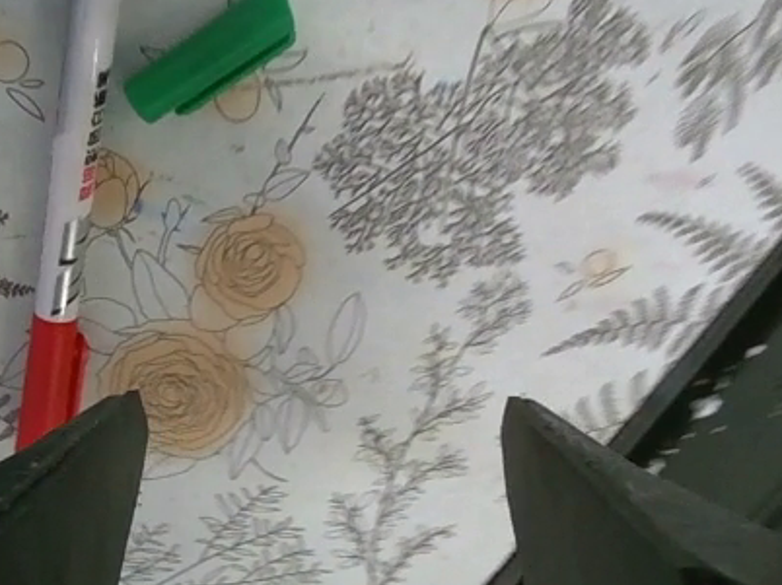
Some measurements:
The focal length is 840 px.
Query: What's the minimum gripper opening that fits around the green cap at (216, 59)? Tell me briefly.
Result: 1.4 cm
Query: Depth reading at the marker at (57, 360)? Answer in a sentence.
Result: The depth is 20.7 cm.
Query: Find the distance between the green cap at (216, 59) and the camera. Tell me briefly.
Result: 18.3 cm or so.
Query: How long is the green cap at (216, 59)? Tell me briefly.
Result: 4.0 cm, roughly.
